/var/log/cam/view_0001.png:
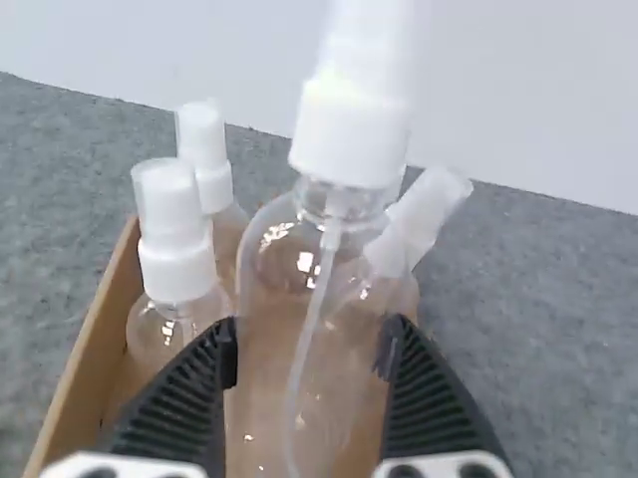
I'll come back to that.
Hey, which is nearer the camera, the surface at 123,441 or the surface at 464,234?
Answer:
The surface at 123,441
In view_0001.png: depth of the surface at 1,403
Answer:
Approximately 0.217 m
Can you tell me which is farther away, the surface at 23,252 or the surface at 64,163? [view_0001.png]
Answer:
The surface at 64,163
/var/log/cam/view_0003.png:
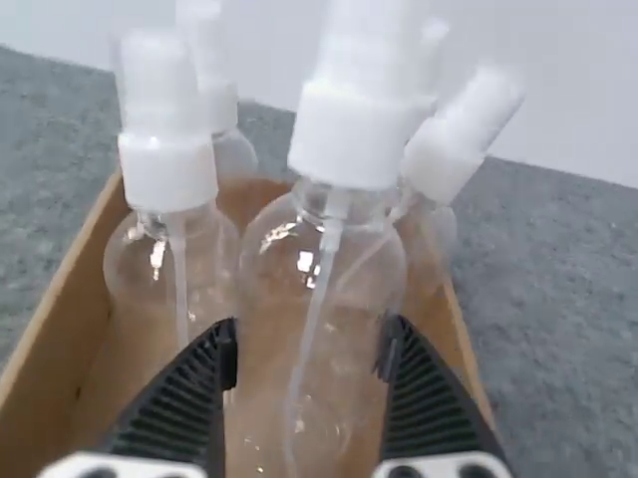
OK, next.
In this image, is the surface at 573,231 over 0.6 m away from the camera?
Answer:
No
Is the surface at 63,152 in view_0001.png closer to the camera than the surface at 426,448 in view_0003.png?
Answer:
No
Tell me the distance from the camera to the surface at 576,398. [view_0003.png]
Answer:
Approximately 0.222 m
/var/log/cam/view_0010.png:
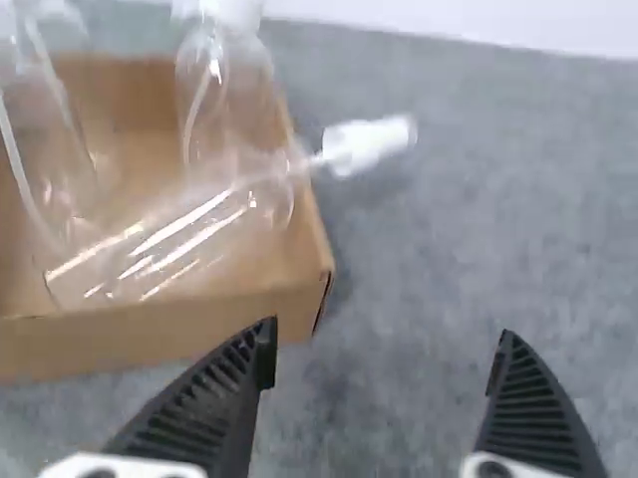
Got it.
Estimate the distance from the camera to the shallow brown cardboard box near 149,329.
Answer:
Approximately 0.178 m
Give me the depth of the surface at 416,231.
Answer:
Approximately 0.249 m
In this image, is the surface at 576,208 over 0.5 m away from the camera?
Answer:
No
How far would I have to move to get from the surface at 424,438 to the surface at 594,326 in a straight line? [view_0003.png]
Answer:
Approximately 0.223 m
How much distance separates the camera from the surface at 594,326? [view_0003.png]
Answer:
Approximately 0.262 m
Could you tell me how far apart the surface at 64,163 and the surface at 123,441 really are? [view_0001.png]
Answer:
Approximately 0.329 m
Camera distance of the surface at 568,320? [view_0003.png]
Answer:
Approximately 0.263 m
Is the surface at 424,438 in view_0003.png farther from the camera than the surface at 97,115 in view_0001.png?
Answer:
No
